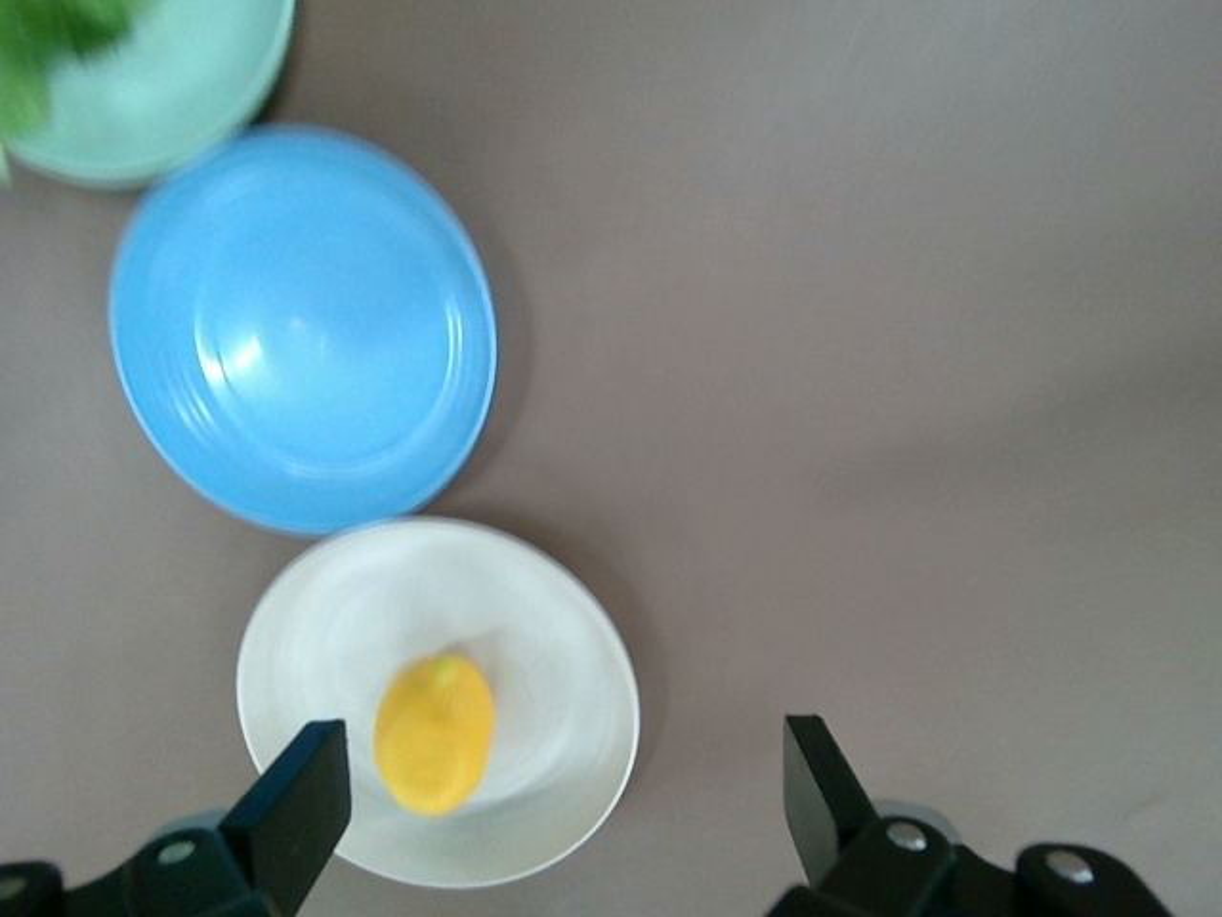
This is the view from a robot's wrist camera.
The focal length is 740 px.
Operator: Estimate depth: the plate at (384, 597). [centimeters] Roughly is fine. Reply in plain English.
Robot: The camera sees the plate at (384, 597) at a depth of 41cm.
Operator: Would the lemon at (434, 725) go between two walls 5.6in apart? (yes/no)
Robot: yes
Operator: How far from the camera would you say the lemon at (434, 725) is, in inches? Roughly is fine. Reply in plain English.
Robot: From the lens, the lemon at (434, 725) is about 15in away.
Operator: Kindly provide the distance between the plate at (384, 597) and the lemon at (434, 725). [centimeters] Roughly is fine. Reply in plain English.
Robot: The lemon at (434, 725) lies at a distance from the plate at (384, 597) of about 7cm.
